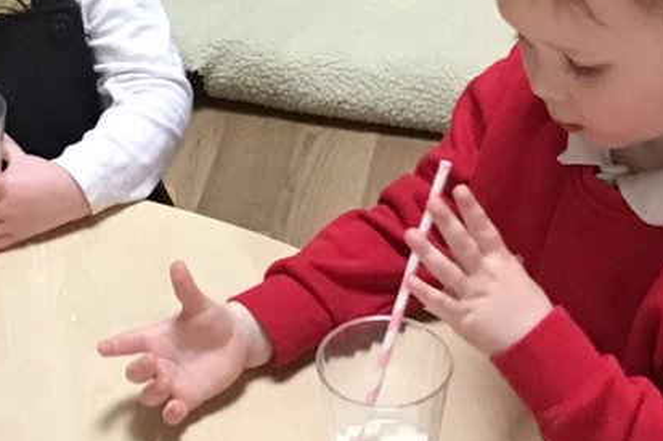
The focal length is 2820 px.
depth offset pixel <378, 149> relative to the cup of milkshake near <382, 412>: 1.09 m
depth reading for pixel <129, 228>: 1.75 m
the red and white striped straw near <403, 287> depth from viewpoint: 1.60 m
